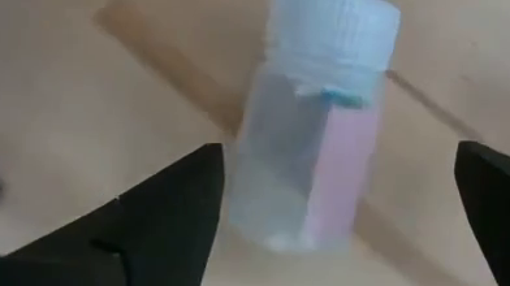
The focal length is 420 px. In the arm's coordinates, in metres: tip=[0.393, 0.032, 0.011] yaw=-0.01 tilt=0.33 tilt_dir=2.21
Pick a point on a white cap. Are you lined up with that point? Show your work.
White cap: pixel (333, 25)
Where the gripper would land: (352, 155)
Error right in the picture ~ -0.004 m
Error up in the picture ~ 0.035 m
Picture right, in the arm's axes = (cos(yaw), sin(yaw)) = (cos(-0.01), sin(-0.01)) = (1.000, -0.010)
Picture up, in the arm's axes = (-sin(yaw), cos(yaw)) = (0.010, 1.000)
Move = error right * picture right + error up * picture up = -0.004 * (1.000, -0.010) + 0.035 * (0.010, 1.000) = (-0.004, 0.035) m
New position = tip + move = (0.393, 0.032) + (-0.004, 0.035) = (0.389, 0.067) m
Length of the move = sqrt((-0.004)**2 + 0.035**2) = 0.035 m
Lined up (within 0.02 m)? 0.035 >= 0.02, so no
